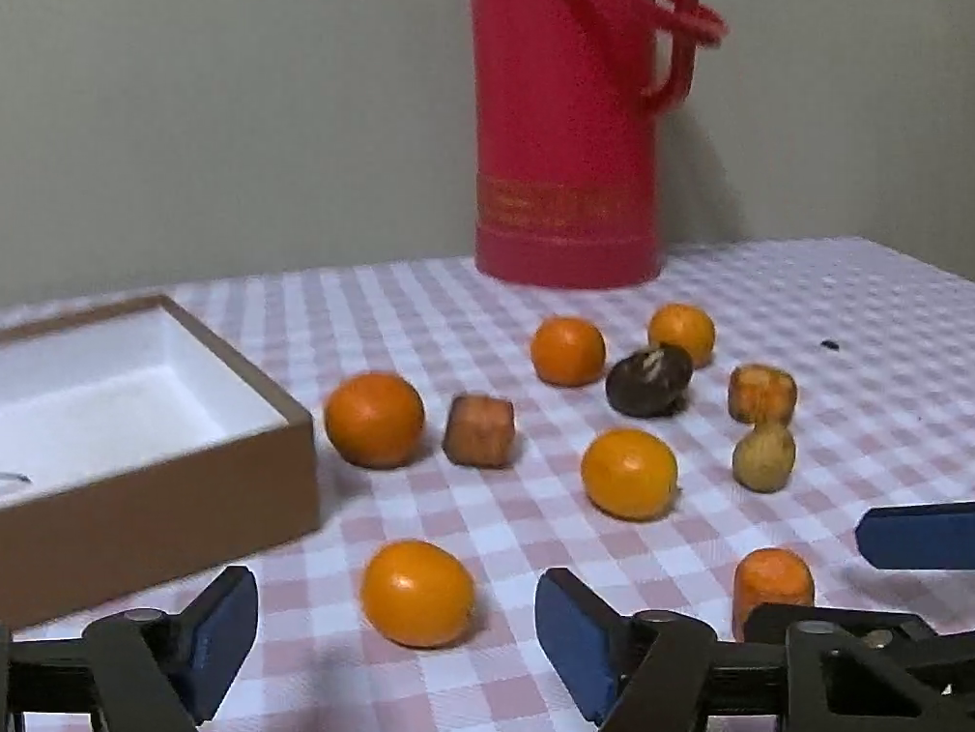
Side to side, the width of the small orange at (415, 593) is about 32 millimeters.
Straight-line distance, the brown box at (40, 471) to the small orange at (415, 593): 203 millimeters.
